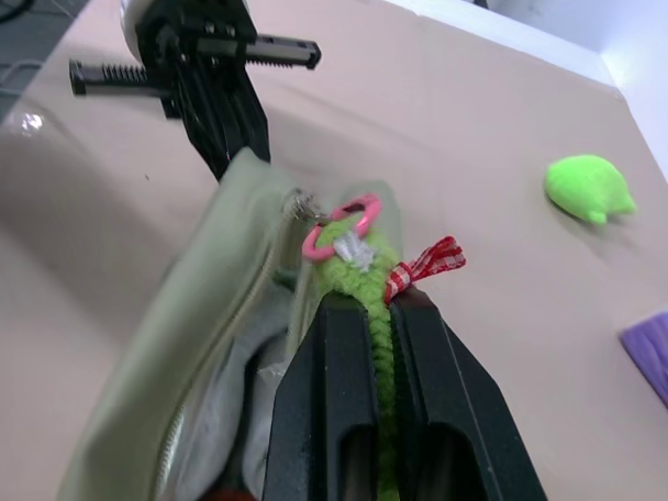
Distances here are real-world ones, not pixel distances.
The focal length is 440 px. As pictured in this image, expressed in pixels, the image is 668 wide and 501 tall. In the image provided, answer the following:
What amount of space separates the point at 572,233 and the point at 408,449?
49.3 cm

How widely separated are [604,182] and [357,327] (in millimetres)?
504

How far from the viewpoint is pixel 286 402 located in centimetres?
6.4

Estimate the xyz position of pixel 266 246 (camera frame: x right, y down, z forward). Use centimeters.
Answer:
(-1.8, -0.1, 11.6)

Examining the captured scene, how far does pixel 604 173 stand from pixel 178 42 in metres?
0.47

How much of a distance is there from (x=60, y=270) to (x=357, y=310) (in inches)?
10.95

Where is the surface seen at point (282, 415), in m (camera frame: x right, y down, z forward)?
(-0.007, 0.024, 0.063)

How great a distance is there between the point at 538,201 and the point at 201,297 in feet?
1.56

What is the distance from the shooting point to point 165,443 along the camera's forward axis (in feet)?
0.35

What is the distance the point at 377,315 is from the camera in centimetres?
7.9

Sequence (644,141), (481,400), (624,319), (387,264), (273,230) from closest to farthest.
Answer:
(481,400) → (387,264) → (273,230) → (624,319) → (644,141)

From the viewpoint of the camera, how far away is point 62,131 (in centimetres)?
34.1

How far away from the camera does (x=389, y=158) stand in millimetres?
447

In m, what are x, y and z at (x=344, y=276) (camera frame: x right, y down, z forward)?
(0.002, 0.005, 0.086)

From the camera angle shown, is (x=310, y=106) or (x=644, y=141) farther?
(x=644, y=141)

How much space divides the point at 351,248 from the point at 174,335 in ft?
0.18

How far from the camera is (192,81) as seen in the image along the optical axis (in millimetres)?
189

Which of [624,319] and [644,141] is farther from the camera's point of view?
[644,141]

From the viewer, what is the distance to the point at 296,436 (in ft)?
0.20

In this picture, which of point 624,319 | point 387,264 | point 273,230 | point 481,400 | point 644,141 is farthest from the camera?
point 644,141

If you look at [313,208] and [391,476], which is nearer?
[391,476]

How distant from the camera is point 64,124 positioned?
34.5cm

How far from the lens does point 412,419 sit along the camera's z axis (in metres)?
0.06
